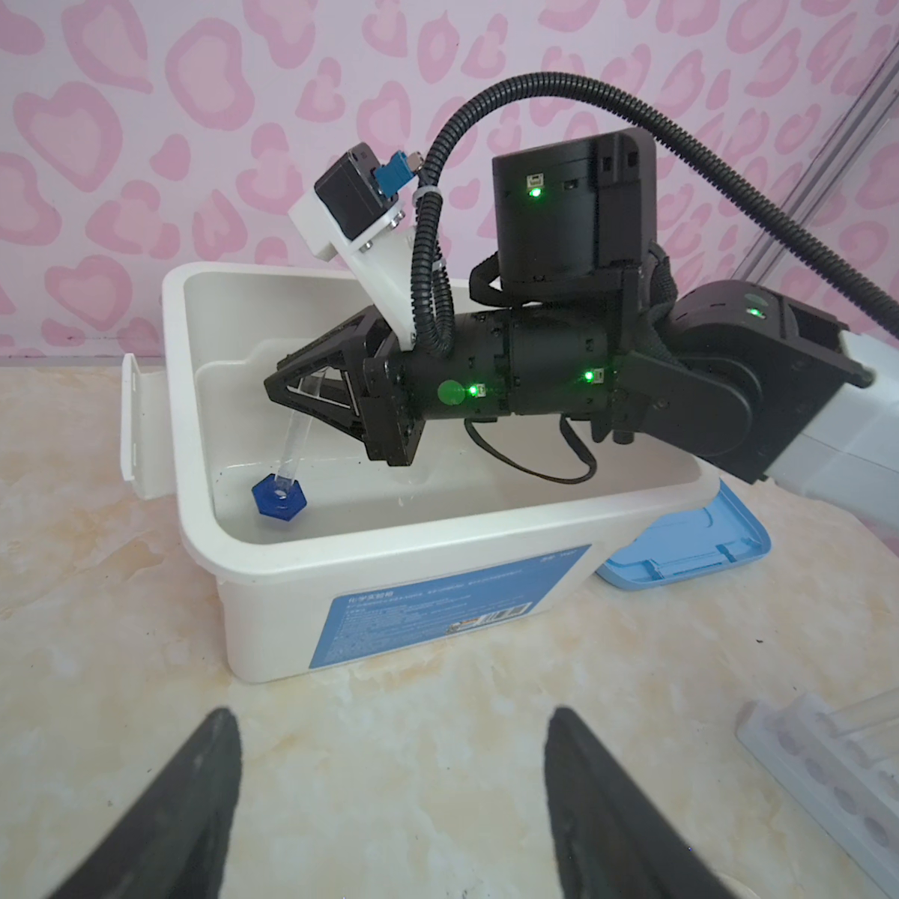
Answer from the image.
If I poke the small cylinder @ [289, 459] on its right side, will it slide toward the centre of the photo?
no
Should someone behind the camera, looking the same way, grab the rack @ [855, 785] with their left or right hand to avoid reaching across their body?
right
